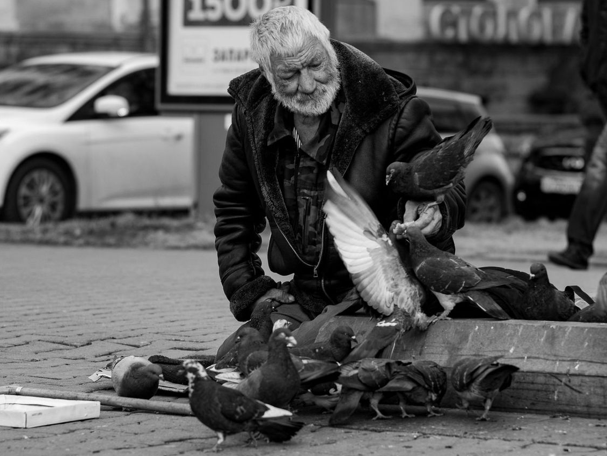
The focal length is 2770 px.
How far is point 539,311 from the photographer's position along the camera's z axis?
1038 centimetres

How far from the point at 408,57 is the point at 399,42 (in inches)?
23.8

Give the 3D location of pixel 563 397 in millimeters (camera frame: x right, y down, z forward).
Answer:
(924, 604, 9858)

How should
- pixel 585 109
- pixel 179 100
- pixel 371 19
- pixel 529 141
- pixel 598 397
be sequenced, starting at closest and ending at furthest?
pixel 598 397
pixel 179 100
pixel 585 109
pixel 529 141
pixel 371 19

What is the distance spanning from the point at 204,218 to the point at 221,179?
15.0 metres

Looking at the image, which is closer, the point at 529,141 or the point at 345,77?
the point at 345,77

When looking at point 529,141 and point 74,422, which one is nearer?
point 74,422

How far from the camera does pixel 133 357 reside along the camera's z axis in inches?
424

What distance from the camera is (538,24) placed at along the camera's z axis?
61752 millimetres

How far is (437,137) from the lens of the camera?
1123 cm

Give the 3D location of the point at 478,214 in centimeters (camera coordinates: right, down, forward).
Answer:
(215, -16, 3389)

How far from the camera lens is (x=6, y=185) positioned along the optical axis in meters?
26.3

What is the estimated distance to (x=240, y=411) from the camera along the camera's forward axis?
28.9ft

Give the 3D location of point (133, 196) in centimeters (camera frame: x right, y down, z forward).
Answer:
(-174, -32, 2843)

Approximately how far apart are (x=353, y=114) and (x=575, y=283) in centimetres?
814

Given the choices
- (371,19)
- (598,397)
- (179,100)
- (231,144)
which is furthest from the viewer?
(371,19)

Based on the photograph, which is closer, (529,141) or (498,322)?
(498,322)

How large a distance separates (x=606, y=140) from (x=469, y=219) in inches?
520

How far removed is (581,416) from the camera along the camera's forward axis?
9.84m

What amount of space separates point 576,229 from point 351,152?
10.1 meters

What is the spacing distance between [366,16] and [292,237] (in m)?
49.1

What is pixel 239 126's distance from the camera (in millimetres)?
11803

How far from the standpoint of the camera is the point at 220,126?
26.6 metres
